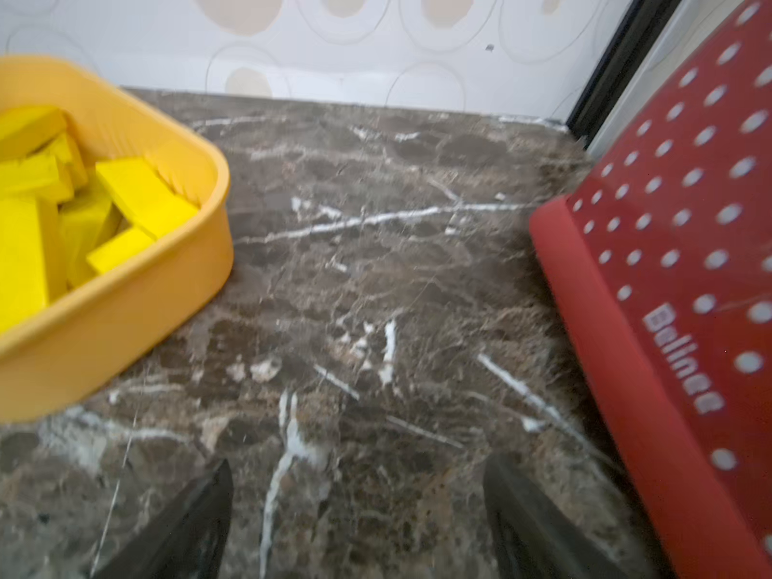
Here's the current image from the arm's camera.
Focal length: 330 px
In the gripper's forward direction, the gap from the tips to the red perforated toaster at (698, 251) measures 6.6 centimeters.
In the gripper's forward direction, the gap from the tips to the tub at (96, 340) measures 5.1 centimeters.
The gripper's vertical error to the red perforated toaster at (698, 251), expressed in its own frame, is 4.0 centimeters up.
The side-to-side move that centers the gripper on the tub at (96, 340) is 11.2 centimeters left.
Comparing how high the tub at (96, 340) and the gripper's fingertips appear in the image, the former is higher.
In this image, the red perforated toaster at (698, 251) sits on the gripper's right.
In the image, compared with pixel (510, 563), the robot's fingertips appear higher.
